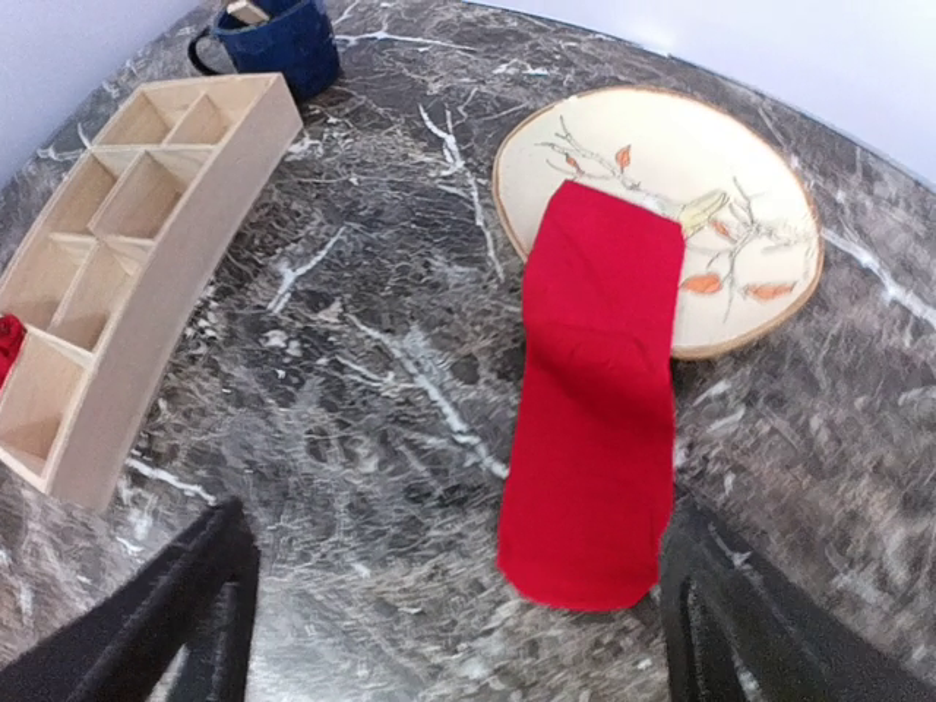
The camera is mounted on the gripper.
The range from the camera to the wooden divided tray at 106,278 is 28.6 cm.
The estimated depth of the red sock at 587,508 from the camera is 21.6 cm.
The true width of the red sock at 587,508 is 7.4 cm.
